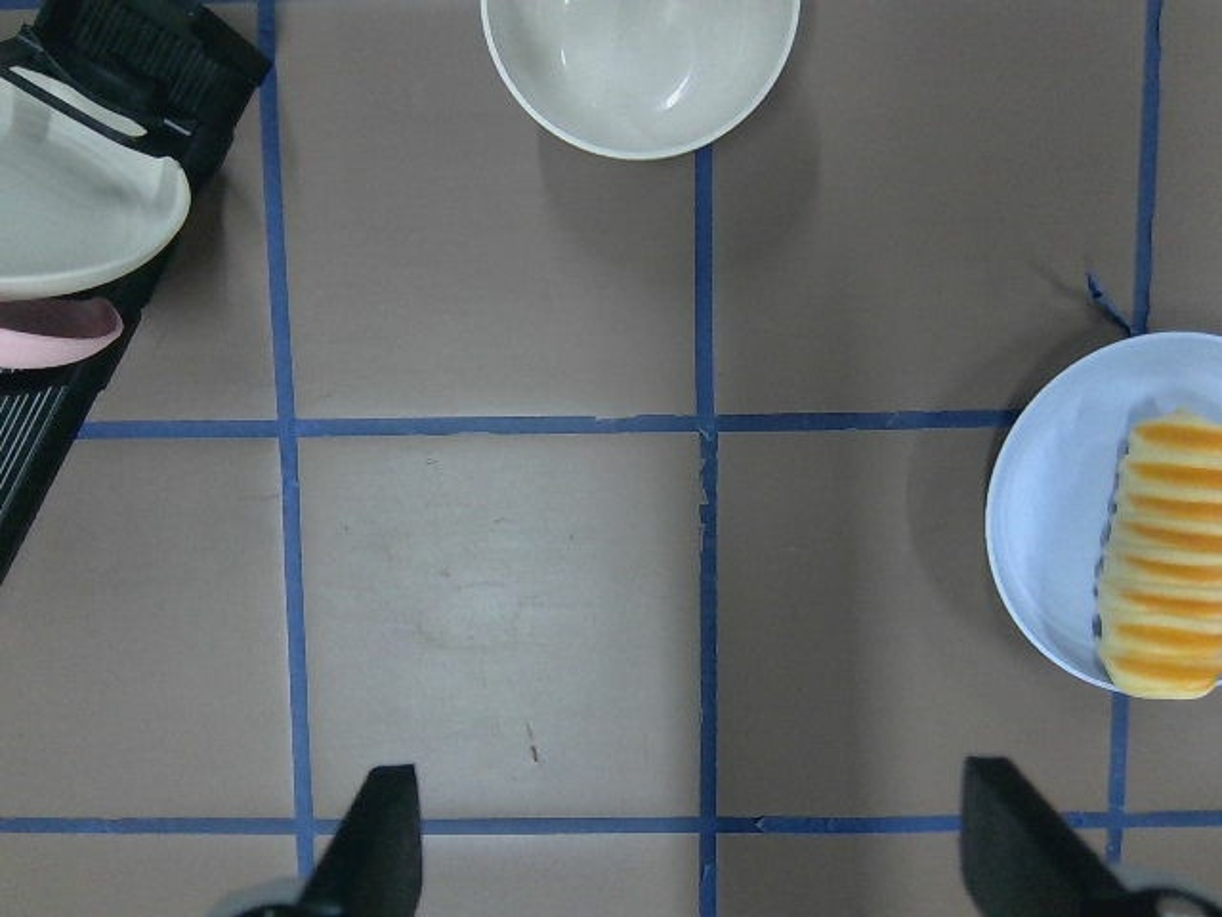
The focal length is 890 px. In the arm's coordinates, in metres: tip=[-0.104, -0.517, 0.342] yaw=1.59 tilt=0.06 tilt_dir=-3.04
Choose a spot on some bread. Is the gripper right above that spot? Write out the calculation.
Bread: pixel (1165, 554)
Spot straight below the gripper: (646, 529)
Gap right in the image: about 0.272 m
Gap up in the image: about -0.014 m
Image right, in the arm's axes = (cos(yaw), sin(yaw)) = (cos(1.59), sin(1.59)) = (-0.019, 1.000)
Image up, in the arm's axes = (-sin(yaw), cos(yaw)) = (-1.000, -0.019)
Move = gap right * image right + gap up * image up = 0.272 * (-0.019, 1.000) + (-0.014) * (-1.000, -0.019) = (0.009, 0.272) m
Goal = tip + move = (-0.104, -0.517) + (0.009, 0.272) = (-0.095, -0.245) m
Length of the move = sqrt(0.009^2 + 0.272^2) = 0.272 m
Lined up (within 0.02 m)? 0.272 >= 0.02, so no
